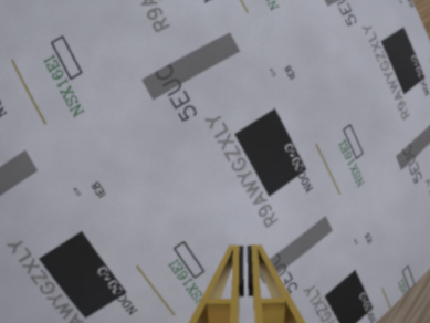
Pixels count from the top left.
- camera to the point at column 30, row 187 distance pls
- 11.5 centimeters
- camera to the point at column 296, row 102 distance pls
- 14.1 centimeters
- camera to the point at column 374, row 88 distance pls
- 15.2 centimeters
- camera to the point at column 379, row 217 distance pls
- 15.9 centimeters
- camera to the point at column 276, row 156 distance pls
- 14.1 centimeters
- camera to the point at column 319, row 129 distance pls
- 14.5 centimeters
